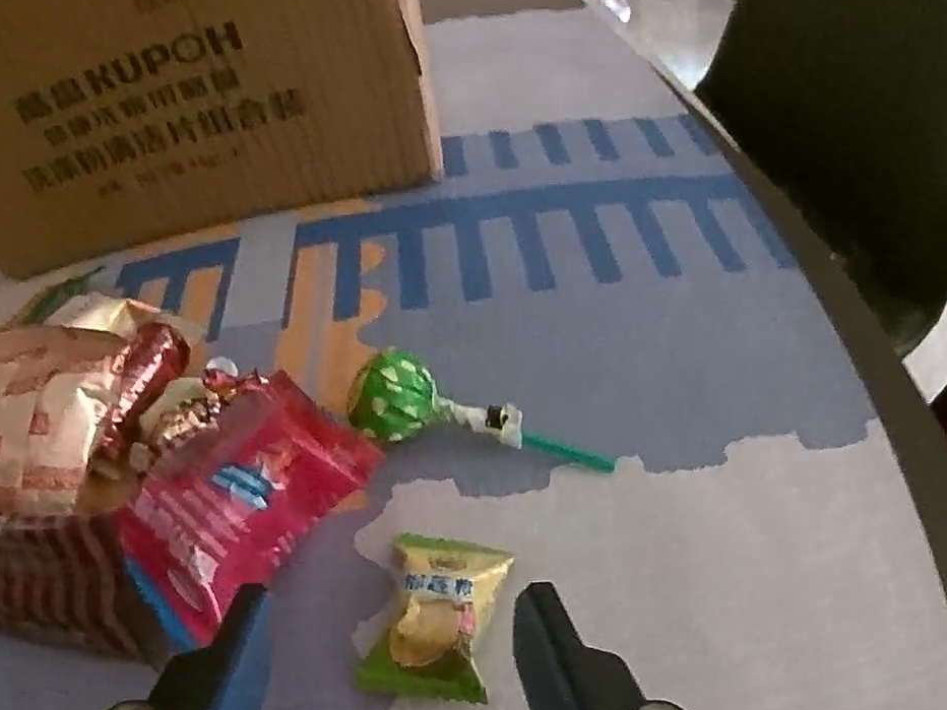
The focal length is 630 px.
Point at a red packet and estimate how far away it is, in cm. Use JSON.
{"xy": [225, 502], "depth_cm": 14.4}
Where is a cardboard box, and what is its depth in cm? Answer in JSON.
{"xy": [213, 53], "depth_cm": 19.1}
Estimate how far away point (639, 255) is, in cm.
20.7
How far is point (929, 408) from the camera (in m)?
0.146
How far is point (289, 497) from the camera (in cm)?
15.2
